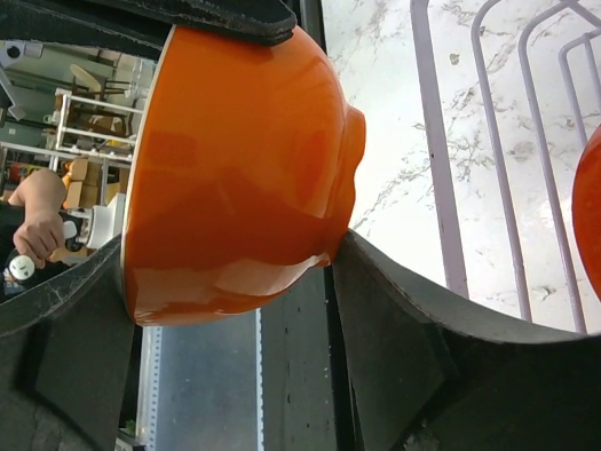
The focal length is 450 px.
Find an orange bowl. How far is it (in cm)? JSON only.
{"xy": [242, 192], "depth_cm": 10.6}
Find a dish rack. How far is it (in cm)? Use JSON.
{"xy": [524, 47], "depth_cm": 22.1}
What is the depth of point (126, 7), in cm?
10.2
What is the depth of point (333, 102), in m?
0.121
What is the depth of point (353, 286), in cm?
12.0
